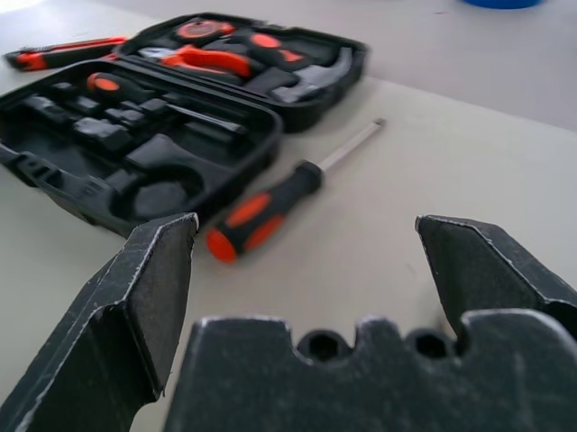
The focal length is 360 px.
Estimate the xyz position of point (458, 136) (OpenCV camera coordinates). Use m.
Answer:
(0.136, -0.061, 0.281)

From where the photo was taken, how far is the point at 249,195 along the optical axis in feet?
0.799

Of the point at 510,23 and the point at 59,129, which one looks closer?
the point at 59,129

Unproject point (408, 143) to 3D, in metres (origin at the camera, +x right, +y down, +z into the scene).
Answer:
(0.095, -0.054, 0.276)

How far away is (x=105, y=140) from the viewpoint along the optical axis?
10.38 inches

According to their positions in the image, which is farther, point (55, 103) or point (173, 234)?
point (55, 103)

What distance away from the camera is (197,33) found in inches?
15.51

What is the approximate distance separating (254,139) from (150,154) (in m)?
0.076

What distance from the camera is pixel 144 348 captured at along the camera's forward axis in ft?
0.205

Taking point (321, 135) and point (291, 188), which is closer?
point (291, 188)

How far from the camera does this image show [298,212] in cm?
23.2

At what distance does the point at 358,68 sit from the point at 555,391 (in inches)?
12.28

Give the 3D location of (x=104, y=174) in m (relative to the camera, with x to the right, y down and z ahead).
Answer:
(-0.132, -0.029, 0.256)

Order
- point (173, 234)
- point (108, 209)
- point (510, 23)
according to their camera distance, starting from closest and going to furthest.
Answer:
point (173, 234) < point (108, 209) < point (510, 23)

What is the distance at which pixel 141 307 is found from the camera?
0.063 metres

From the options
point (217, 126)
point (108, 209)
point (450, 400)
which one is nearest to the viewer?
point (450, 400)

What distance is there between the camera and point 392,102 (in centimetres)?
32.1

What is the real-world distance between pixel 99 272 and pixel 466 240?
0.075 m

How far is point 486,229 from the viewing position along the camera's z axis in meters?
0.075

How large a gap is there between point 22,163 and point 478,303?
28.0 cm

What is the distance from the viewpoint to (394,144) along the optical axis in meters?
0.276

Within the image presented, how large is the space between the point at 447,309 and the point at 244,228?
12.7cm
